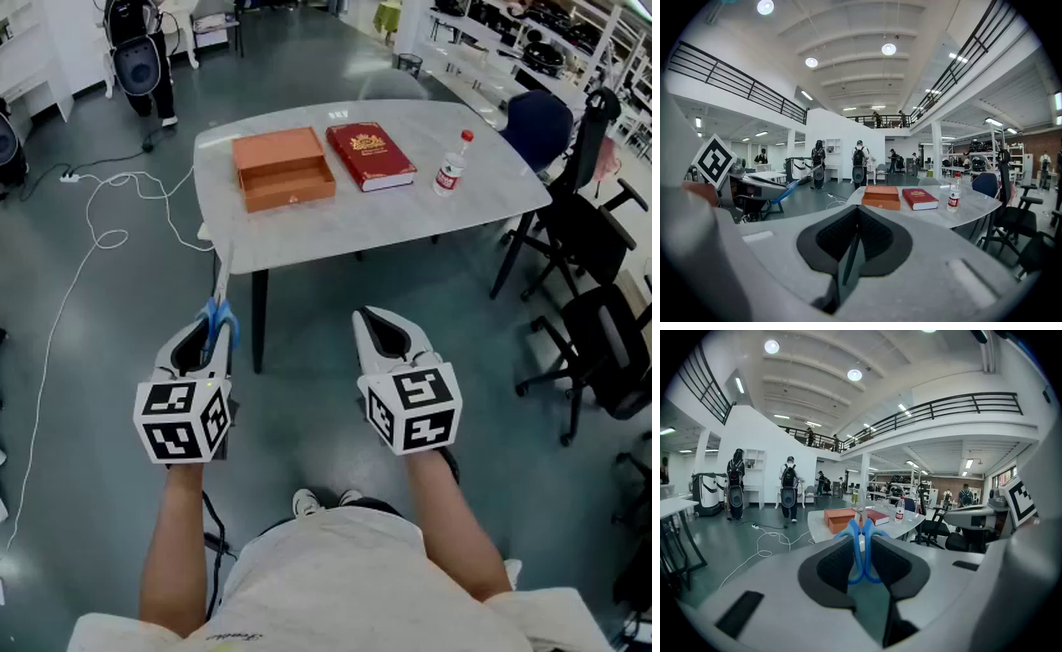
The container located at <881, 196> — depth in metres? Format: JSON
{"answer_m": 0.63}
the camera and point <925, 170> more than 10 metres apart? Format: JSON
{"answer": false}
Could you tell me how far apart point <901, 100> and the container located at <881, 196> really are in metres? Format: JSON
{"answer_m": 6.22}
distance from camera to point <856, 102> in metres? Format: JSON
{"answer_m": 5.98}
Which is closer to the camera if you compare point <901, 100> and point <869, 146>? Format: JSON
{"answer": "point <869, 146>"}
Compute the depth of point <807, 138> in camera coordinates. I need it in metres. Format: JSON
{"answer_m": 4.34}
